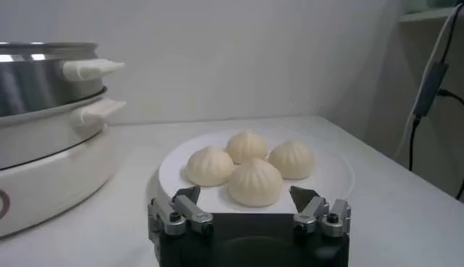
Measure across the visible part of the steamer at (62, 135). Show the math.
Actual size ≈ 22.5 cm
Opposite edges: (62, 43), (62, 212)
Size in the image = 212 − 43 = 169 px
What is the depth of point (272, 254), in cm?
12.3
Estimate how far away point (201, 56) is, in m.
0.642
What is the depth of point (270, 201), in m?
0.323
